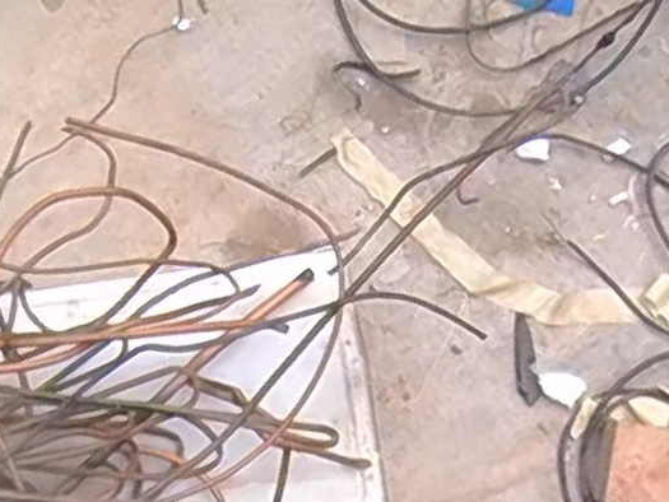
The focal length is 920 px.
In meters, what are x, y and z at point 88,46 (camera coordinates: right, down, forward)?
(-0.369, -0.307, 1.364)

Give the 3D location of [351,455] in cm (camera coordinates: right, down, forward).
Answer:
(2.1, 25.5, 115.0)

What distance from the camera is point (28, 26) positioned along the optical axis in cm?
136.1

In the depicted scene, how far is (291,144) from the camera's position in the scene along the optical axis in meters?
1.342

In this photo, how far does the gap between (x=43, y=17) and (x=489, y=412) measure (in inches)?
34.38

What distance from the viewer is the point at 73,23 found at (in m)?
1.365

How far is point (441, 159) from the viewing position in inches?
53.46

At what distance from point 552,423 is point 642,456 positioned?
0.122 metres

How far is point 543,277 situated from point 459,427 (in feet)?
0.802

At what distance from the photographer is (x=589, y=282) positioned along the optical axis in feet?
4.352

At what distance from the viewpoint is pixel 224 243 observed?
132.6 cm

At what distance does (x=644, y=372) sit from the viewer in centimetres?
129.9

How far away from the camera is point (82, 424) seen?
40.56 inches

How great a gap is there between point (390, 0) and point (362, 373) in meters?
0.570

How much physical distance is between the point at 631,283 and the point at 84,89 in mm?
845

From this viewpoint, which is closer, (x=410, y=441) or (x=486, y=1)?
(x=410, y=441)

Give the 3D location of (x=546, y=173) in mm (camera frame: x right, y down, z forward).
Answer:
(304, -111, 1340)

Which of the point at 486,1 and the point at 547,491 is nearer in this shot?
the point at 547,491

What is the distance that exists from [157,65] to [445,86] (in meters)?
0.429

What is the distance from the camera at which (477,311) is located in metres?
1.318
